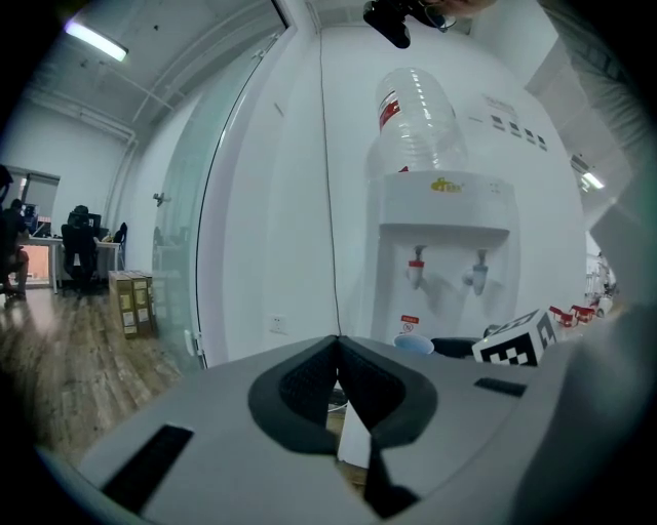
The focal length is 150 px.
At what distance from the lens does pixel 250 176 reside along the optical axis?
0.513 m

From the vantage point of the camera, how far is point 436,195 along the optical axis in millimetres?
229

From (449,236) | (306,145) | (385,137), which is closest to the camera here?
(449,236)

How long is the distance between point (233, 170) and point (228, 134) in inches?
5.23

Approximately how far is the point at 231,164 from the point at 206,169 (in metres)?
0.084

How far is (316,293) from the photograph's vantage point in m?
0.577

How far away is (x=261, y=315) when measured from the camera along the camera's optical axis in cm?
62.2

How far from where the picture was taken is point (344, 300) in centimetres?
55.3

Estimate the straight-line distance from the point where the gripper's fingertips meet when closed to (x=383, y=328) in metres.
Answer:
0.226

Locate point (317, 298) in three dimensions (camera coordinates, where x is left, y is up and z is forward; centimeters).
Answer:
(4.7, -14.3, 57.6)

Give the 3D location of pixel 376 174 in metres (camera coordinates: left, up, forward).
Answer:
(-0.174, 0.328, 0.529)

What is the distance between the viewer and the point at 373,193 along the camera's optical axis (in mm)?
281

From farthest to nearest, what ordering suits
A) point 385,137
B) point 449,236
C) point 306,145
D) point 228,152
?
point 306,145, point 228,152, point 385,137, point 449,236

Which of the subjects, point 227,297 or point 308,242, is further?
point 308,242

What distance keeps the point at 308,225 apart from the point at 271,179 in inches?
11.40

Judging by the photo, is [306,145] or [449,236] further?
[306,145]

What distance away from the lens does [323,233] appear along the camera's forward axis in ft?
1.876

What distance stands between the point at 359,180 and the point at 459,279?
47.5cm

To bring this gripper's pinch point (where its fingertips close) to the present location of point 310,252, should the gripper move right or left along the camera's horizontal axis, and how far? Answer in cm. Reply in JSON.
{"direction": "left", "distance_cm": 8.3}

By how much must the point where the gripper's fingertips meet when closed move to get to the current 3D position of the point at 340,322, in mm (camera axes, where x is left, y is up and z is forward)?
(-30, -176, 446)

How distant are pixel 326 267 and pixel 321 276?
1.57 inches

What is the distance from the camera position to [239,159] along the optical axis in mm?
448

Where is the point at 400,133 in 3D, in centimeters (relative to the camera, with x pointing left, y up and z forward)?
(-18.3, 33.1, 31.4)

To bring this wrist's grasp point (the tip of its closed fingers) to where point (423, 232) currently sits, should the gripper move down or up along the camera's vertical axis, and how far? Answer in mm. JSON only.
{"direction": "up", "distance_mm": 108}

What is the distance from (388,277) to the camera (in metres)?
0.291

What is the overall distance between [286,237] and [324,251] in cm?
17.1

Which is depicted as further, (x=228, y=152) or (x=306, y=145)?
(x=306, y=145)
